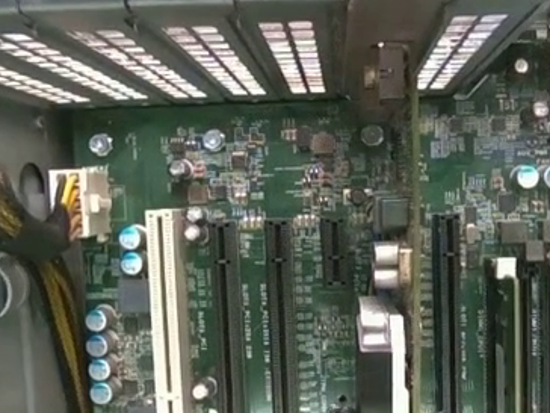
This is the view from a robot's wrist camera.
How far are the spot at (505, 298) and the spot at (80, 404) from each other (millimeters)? The distance is about 161 mm.
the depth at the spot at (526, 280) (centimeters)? I'd estimate 20.7 cm.
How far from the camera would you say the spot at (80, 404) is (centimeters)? Looks like 22.8 cm.
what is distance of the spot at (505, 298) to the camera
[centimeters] I'd say 20.1 cm.
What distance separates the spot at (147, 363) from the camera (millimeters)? About 230 mm from the camera.
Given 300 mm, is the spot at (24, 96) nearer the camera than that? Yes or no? yes
